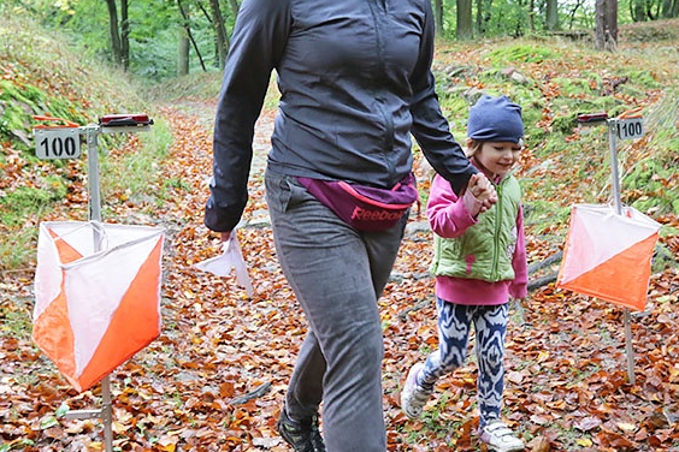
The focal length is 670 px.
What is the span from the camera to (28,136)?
24.7 ft

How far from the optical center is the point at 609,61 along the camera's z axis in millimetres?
10651

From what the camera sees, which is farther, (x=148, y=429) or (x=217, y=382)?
(x=217, y=382)

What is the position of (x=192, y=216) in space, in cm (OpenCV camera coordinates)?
(-171, -12, 803)

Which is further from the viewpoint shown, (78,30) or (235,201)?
(78,30)

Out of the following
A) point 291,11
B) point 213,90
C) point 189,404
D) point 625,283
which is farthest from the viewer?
point 213,90

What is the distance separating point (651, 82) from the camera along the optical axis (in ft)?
30.5

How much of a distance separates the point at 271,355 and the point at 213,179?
2608 mm

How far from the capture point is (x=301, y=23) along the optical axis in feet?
7.34

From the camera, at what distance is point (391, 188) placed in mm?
2370

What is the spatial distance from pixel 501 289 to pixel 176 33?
29.9m

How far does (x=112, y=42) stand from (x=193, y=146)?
48.5 feet

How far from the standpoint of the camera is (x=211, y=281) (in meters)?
6.51

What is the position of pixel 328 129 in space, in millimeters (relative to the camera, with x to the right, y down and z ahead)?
(-37, -330, 2257)

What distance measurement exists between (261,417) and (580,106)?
6.32 meters

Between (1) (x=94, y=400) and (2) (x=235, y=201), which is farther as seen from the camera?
(1) (x=94, y=400)

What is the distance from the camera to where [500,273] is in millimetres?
3033

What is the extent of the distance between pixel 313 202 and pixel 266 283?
419cm

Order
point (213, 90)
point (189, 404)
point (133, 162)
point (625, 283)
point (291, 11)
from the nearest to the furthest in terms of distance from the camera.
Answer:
1. point (291, 11)
2. point (625, 283)
3. point (189, 404)
4. point (133, 162)
5. point (213, 90)

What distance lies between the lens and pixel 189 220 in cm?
789

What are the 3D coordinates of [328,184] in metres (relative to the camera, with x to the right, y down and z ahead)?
(-0.04, -0.14, 2.27)

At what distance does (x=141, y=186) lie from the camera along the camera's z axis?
820 cm

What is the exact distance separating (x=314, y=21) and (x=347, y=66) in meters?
0.19
